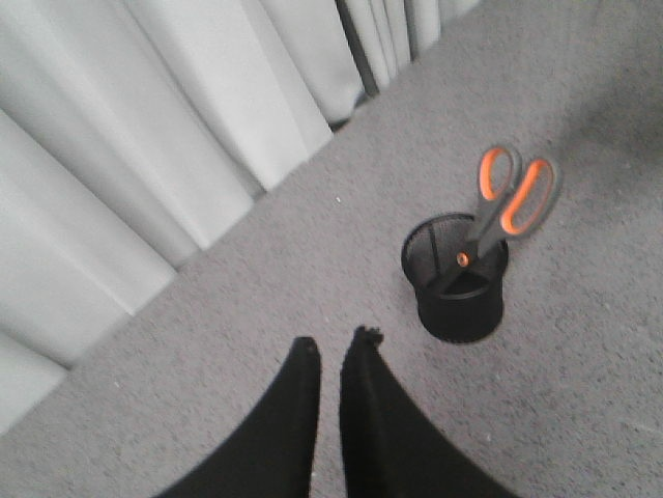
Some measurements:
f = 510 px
Q1. From the camera, how far is pixel (x=134, y=182)? Give it in cm. Format: JSON
A1. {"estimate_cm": 53.5}

Q2. How far does the camera sit from pixel (x=310, y=438)? Give it in cm. Format: JSON
A2. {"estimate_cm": 7.7}

Q3. Verify: pixel (x=199, y=349) has smaller depth from the camera than pixel (x=111, y=114). Format: JSON
A3. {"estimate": false}

Q4. Please report the distance between the lens and pixel (x=496, y=374). Give it in cm. Format: JSON
A4. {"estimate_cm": 46.2}

Q5. Depth-wise, how much farther is pixel (x=176, y=68) than pixel (x=357, y=391)? Give it in cm. Format: JSON
A5. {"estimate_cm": 43.9}

